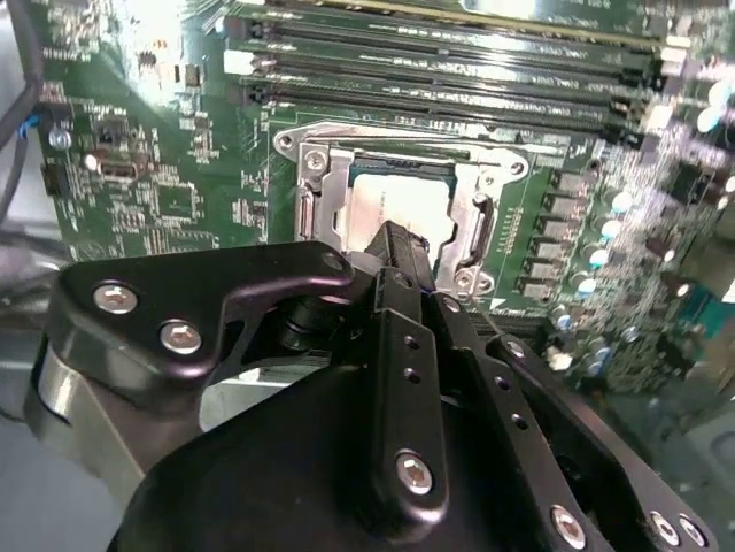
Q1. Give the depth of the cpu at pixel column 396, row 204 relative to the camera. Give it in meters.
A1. roughly 0.186 m

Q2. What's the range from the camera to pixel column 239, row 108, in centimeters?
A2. roughly 17.4 cm

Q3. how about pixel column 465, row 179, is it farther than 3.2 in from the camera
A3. yes

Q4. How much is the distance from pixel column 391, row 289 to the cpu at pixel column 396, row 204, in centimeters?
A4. roughly 7.5 cm

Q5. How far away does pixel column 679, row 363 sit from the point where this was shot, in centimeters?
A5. roughly 22.0 cm

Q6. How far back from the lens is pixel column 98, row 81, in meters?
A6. roughly 0.168 m

